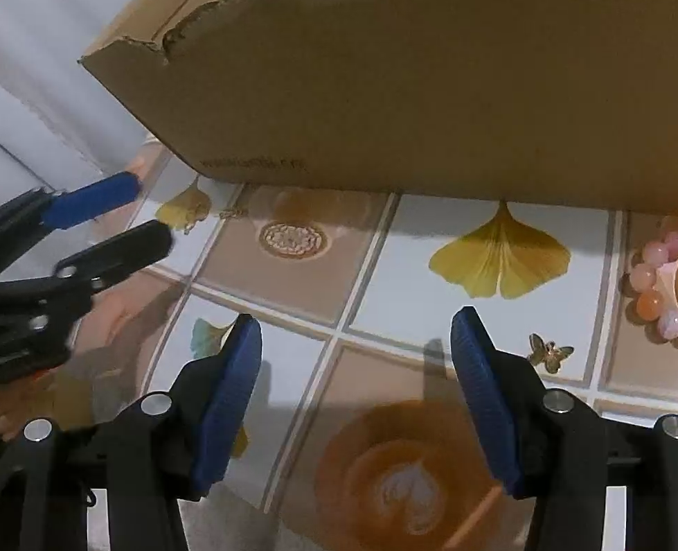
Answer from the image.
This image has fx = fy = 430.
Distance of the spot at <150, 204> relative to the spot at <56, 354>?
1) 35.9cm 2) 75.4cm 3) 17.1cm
3
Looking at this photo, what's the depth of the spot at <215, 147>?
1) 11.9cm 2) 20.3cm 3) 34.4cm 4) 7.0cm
2
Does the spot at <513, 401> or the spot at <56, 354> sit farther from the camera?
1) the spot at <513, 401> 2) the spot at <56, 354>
2
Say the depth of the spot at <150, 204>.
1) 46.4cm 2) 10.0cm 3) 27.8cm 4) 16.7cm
3
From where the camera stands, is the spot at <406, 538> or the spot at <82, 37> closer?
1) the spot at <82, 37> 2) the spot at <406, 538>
2
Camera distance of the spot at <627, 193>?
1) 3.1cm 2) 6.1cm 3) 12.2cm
3
